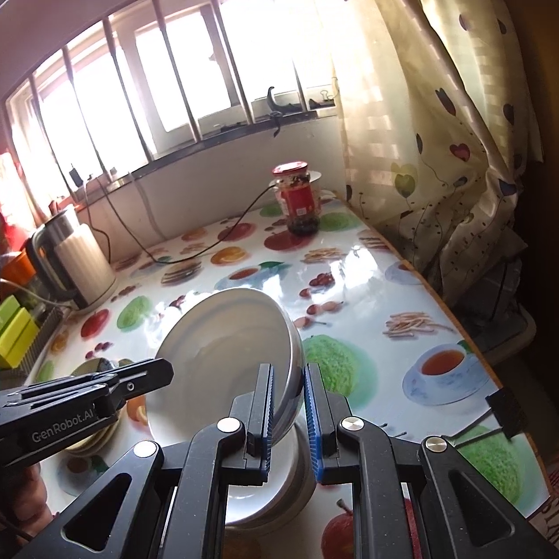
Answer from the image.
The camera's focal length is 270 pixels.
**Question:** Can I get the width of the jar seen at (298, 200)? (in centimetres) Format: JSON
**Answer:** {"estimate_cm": 7.1}

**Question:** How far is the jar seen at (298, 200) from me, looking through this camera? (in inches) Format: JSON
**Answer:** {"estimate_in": 18.4}

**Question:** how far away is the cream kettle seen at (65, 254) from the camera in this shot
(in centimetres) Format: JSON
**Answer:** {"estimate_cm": 43.6}

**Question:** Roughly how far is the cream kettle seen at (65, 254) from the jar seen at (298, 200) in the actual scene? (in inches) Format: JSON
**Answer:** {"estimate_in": 19.7}

